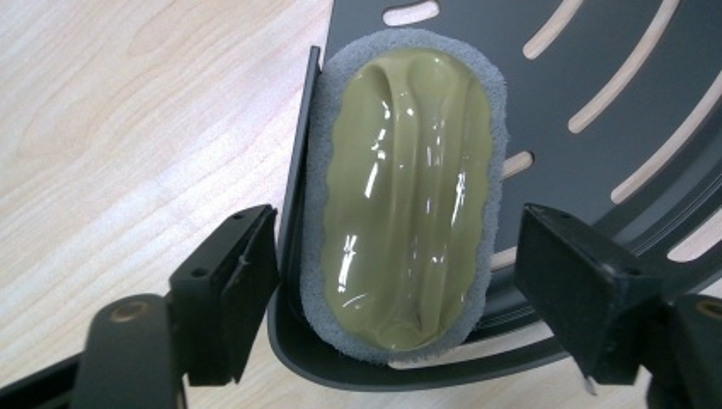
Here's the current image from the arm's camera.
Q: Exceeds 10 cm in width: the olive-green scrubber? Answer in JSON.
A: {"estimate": false}
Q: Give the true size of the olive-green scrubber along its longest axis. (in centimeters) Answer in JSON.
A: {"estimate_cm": 13.6}
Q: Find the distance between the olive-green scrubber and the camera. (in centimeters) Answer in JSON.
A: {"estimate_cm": 13.2}
